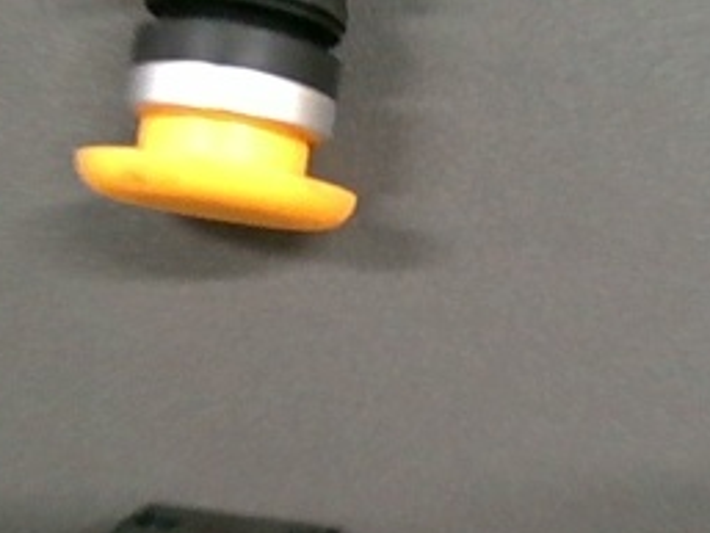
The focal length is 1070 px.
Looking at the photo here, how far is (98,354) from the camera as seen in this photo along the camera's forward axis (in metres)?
0.174

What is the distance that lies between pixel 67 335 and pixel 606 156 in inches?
3.59

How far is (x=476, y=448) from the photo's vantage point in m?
0.172

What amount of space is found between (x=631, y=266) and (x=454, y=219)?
29mm

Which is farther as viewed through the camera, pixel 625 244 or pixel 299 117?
pixel 625 244

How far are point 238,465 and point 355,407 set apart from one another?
21mm

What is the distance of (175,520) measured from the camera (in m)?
0.168

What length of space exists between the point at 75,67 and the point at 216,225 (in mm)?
34

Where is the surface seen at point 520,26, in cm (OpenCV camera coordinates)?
(2.6, -3.7, 17.1)

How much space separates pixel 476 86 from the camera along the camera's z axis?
0.171 meters

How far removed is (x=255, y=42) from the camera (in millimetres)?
144

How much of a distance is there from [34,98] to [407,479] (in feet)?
0.282

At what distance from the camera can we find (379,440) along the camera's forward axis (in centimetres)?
17.3

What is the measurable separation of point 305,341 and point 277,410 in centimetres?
1.2

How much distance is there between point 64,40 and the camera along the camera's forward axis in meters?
0.174

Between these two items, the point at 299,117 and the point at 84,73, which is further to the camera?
the point at 84,73

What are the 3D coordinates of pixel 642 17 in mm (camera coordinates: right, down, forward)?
(45, -38, 170)

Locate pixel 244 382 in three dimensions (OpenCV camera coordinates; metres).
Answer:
(-0.018, 0.019, 0.174)

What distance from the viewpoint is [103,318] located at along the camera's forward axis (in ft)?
0.572

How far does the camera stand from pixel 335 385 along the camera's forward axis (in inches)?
6.80
